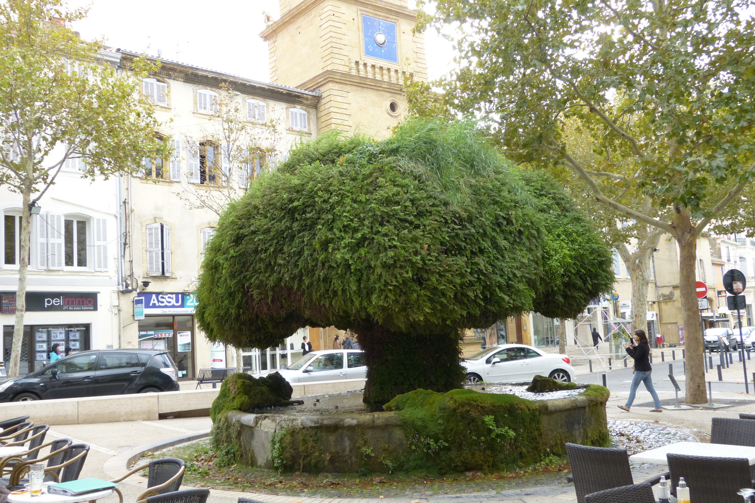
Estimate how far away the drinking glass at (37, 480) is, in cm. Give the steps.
Edge pixels: (36, 463), (35, 496)
Actual span: about 23.6 cm
Apparent span = sqrt((36 - 35)^2 + (496 - 463)^2) = 33 px
Focal length: about 670 px
Distance = focal length * actual span / apparent span = 670 * 23.6 / 33 = 479.2 cm
